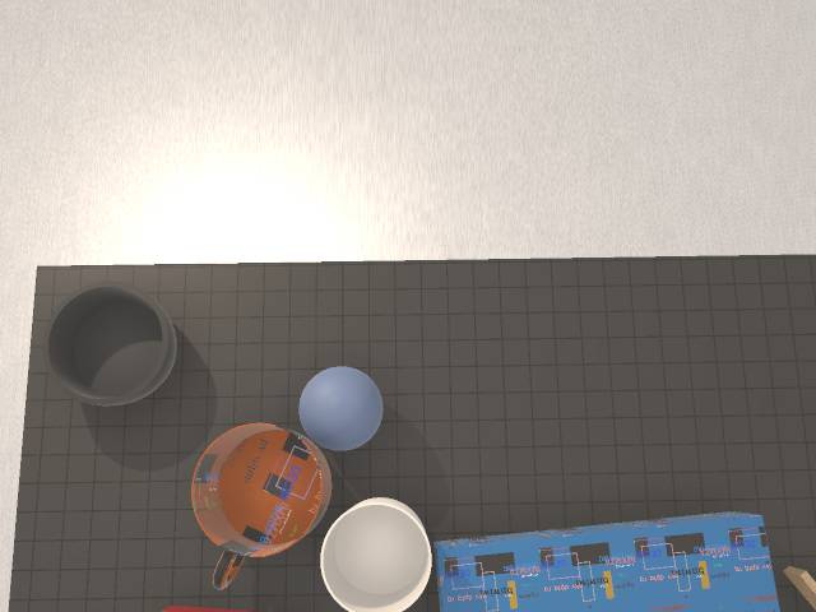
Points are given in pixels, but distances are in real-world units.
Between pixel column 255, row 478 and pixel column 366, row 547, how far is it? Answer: 10.6 centimeters
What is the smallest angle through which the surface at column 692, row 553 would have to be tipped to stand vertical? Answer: 90 degrees
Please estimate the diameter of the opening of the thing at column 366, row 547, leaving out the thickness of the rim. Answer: 7.3 centimeters
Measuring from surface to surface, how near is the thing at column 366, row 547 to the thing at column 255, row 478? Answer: 1.3 centimeters
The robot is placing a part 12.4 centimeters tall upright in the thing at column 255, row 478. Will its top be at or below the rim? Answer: no
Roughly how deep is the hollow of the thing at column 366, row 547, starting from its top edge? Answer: 8.8 centimeters
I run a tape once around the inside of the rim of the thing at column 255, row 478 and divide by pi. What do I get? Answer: 9.2 centimeters
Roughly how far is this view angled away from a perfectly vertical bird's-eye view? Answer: 12 degrees
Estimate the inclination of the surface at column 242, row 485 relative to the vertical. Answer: 90 degrees
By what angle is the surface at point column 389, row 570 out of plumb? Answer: 90 degrees
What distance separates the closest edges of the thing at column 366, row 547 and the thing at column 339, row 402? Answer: 4.1 centimeters
